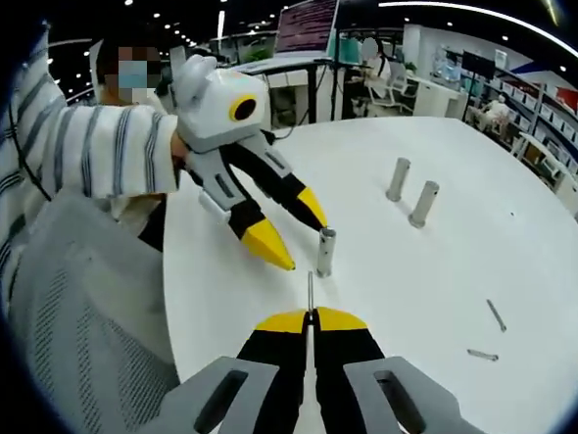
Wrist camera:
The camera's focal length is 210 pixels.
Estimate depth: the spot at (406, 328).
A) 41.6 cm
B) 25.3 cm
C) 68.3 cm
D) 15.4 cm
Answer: D) 15.4 cm
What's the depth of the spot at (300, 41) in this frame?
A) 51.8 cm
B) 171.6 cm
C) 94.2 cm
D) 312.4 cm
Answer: A) 51.8 cm
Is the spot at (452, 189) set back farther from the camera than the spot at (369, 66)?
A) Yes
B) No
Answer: B) No
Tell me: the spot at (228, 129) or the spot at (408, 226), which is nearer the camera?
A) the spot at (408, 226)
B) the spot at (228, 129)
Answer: B) the spot at (228, 129)
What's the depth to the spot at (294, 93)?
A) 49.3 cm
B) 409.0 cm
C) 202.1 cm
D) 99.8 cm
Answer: C) 202.1 cm
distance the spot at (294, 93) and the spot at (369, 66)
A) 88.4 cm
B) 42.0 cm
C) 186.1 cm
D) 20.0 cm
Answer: A) 88.4 cm
